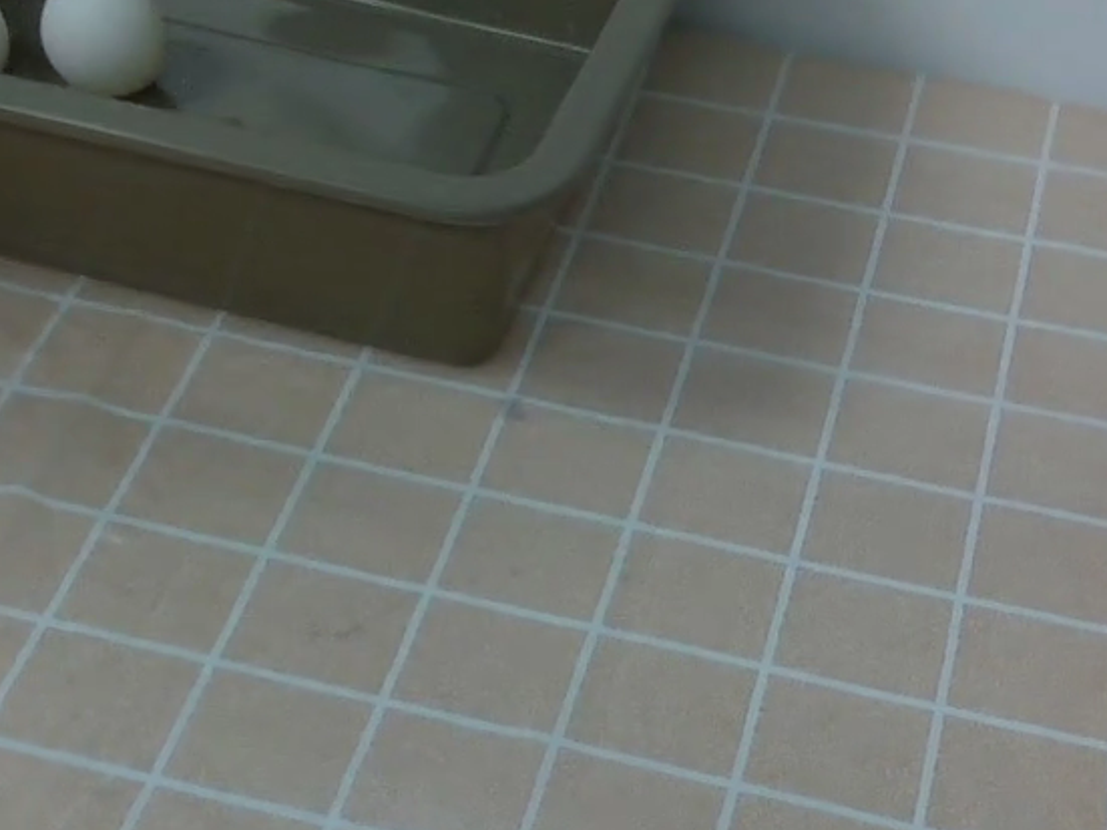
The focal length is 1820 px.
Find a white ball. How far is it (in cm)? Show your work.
Pixel: (103, 33)
Edge pixels: (41, 32), (165, 32)
Span in pixels = 165 − 41 = 124 px
Physical span ≈ 4.0 cm
Depth = focal length × physical span ÷ span in pixels = 1820 × 4.0 ÷ 124 = 58.7 cm
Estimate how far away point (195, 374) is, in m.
0.557
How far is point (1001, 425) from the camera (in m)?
0.555
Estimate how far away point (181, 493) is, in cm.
52.9
